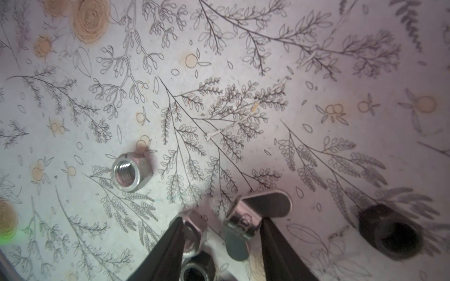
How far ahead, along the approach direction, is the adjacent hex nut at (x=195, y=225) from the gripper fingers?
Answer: 0.6 cm
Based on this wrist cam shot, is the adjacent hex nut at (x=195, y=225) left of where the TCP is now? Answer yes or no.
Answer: yes
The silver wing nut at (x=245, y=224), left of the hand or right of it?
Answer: right
